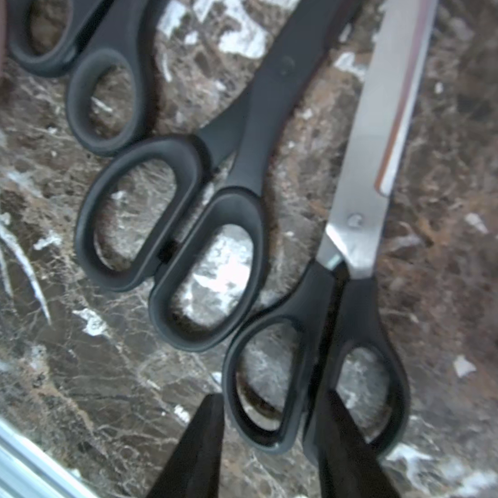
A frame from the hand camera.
gripper to the steel-bladed black scissors at x=364, y=164: go left or go right?
a: right
b: left
-> a
What's the approach distance from the fingertips to the steel-bladed black scissors at x=364, y=164?
a: 3.0 centimeters
b: 0.9 centimeters
c: 1.6 centimeters
-> a
